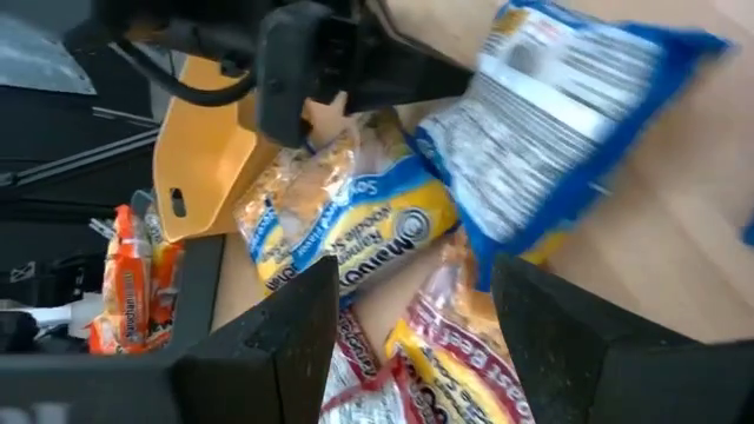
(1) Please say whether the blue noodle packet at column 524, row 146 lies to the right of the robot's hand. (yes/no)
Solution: yes
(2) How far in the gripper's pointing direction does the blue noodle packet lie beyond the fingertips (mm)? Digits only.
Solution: 77
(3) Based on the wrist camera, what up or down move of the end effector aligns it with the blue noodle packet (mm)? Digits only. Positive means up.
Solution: 23
